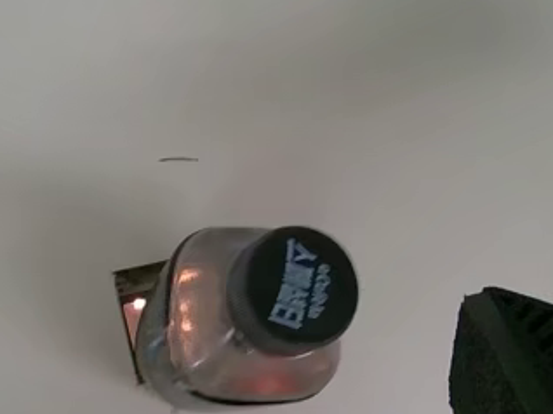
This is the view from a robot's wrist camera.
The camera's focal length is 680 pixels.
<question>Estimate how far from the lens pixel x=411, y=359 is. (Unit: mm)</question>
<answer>394</answer>
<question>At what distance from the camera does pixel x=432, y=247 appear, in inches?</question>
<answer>16.6</answer>
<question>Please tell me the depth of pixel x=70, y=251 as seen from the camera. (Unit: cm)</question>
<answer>35.0</answer>
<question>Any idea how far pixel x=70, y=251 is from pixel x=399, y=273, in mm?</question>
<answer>191</answer>
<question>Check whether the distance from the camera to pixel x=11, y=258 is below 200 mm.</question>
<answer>no</answer>
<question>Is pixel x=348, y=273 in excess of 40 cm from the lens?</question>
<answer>no</answer>
